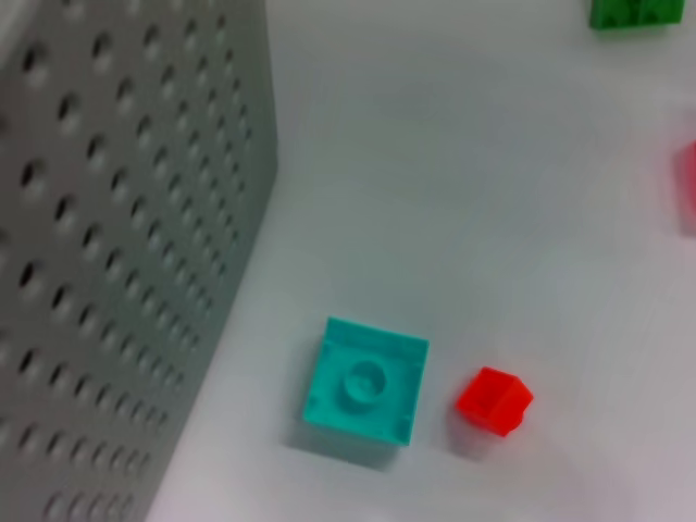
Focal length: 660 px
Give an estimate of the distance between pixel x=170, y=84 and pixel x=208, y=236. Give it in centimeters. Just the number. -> 5.1
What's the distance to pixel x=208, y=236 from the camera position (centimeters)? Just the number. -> 15.9
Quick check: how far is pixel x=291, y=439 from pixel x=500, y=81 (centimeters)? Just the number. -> 14.6
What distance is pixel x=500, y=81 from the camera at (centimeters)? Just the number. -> 24.2
